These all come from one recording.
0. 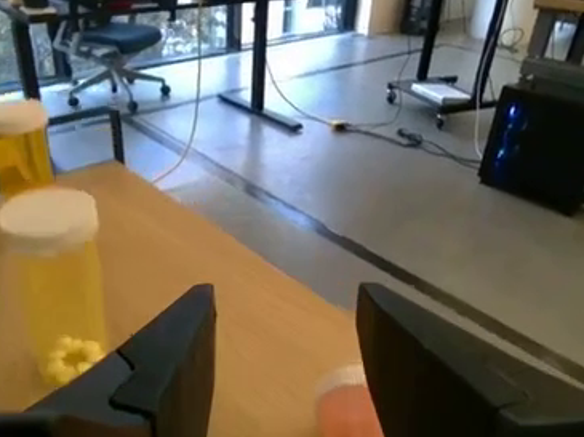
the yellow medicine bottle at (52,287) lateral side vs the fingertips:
left
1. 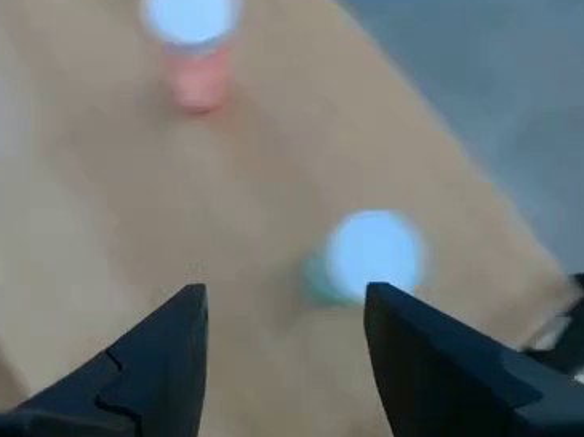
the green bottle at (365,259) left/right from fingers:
right 23 millimeters
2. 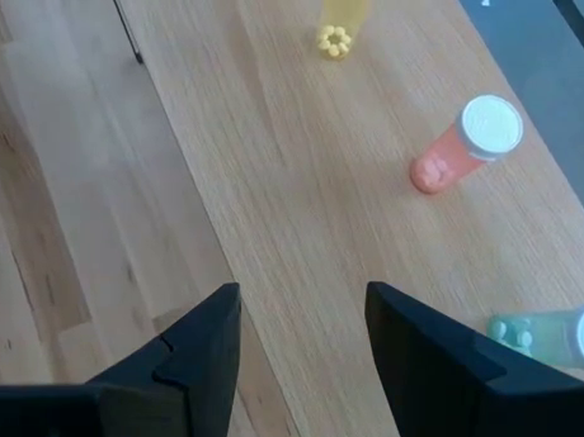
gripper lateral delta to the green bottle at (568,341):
right 104 millimeters
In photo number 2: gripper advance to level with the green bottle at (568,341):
37 millimeters
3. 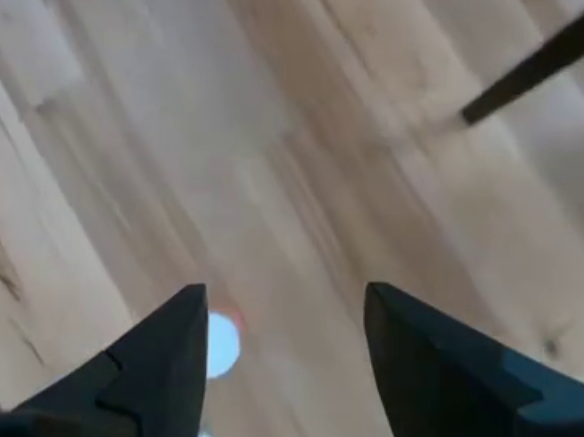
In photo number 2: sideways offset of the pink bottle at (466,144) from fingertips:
right 71 millimeters
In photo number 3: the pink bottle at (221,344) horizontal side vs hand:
left
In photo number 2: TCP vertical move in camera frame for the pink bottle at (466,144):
up
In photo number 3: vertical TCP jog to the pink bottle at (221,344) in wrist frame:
down 104 millimeters
